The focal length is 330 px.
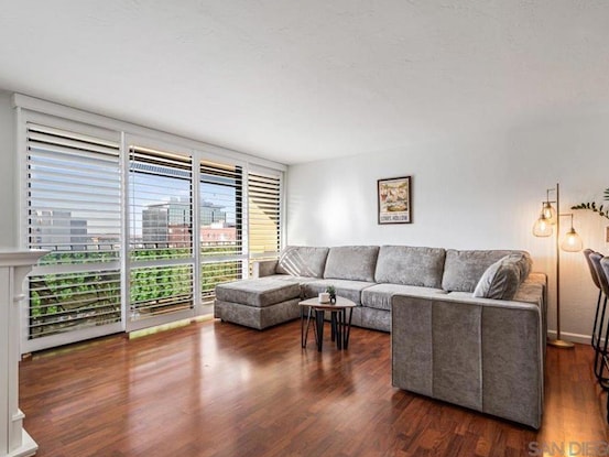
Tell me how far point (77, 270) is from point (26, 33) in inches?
86.2

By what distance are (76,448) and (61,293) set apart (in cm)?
198

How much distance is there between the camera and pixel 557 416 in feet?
6.47

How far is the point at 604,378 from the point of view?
8.05 feet

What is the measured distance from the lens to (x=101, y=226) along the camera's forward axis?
362cm

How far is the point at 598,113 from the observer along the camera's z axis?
327 cm

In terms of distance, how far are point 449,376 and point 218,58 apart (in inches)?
106

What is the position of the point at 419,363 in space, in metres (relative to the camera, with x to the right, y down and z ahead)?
(0.79, 0.93, 2.23)

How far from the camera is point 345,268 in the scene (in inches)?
186

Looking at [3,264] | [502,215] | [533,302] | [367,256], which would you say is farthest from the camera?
[367,256]

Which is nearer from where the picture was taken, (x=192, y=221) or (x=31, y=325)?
(x=31, y=325)

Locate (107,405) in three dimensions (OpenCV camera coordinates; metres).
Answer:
(-1.31, 1.18, 2.25)

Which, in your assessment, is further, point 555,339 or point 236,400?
point 555,339

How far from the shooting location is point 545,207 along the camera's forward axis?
3372 millimetres

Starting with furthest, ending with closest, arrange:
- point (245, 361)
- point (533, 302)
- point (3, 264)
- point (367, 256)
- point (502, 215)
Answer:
point (367, 256) → point (502, 215) → point (245, 361) → point (533, 302) → point (3, 264)

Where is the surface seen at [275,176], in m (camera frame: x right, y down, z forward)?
(-0.50, -0.92, 5.83)

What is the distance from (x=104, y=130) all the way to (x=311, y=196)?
3.10 meters

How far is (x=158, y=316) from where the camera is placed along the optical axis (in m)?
4.05

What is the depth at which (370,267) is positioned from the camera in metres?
4.54

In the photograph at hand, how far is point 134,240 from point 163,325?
3.64 feet

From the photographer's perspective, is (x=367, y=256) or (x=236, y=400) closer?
(x=236, y=400)

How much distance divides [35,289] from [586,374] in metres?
4.84

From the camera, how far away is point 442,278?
3963mm
